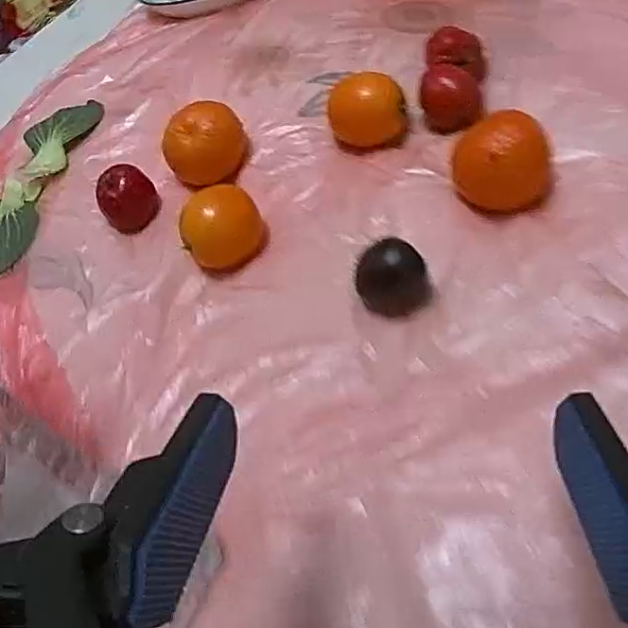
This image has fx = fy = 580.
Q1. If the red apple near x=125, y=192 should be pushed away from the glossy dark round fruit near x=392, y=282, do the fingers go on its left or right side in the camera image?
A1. right

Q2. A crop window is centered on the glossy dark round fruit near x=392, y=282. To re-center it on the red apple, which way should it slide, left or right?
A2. left

